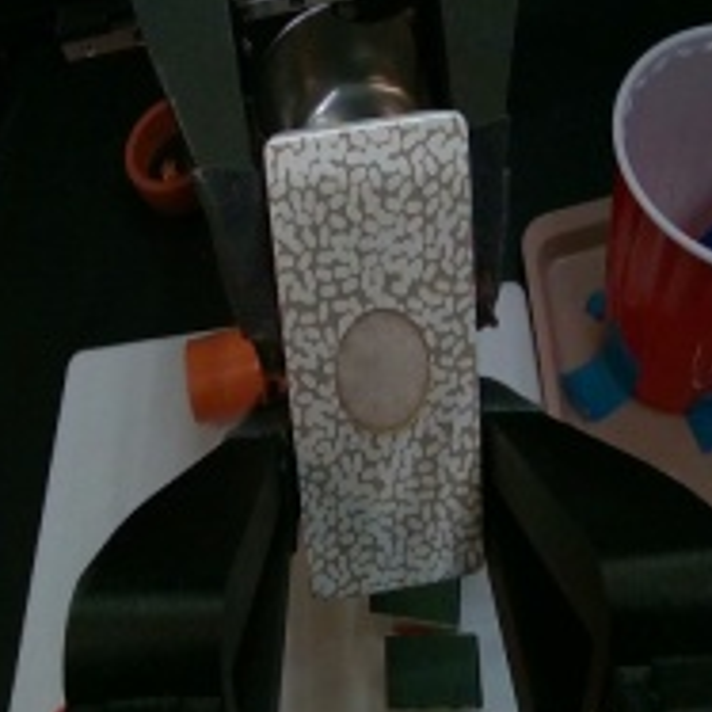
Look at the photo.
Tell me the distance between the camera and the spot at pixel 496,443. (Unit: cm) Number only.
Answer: 10.9
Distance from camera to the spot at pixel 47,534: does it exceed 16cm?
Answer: Yes.
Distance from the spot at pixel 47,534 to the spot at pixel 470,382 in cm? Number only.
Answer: 28.3
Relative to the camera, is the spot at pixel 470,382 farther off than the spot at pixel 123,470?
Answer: No.
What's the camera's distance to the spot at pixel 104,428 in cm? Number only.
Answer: 33.6
